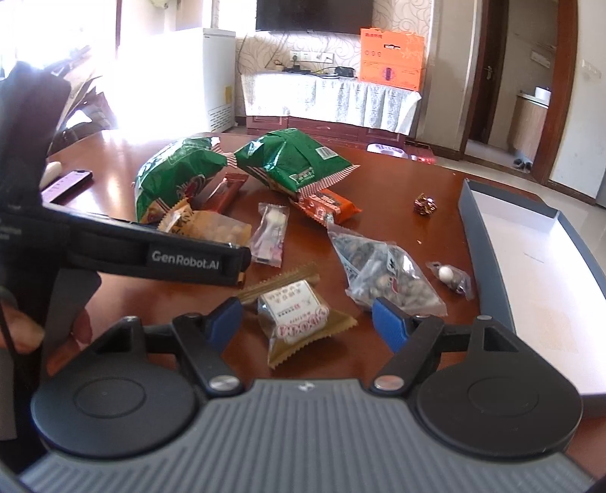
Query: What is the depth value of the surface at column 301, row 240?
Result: approx. 0.278 metres
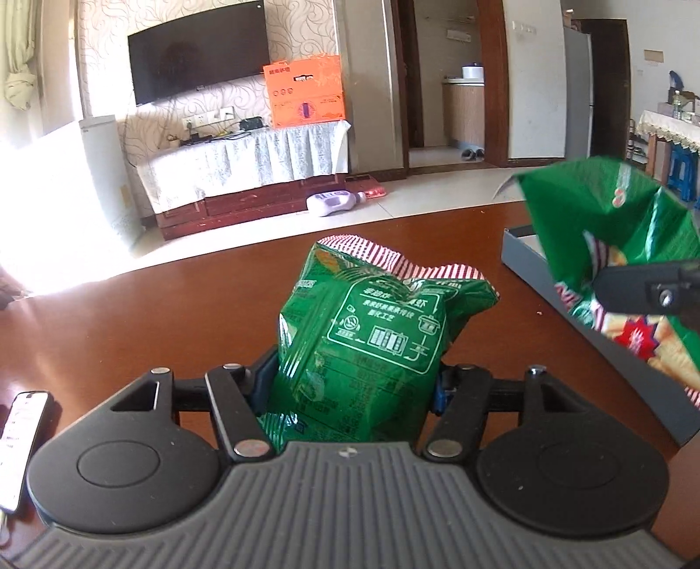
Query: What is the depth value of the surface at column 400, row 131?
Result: approx. 2.120 metres
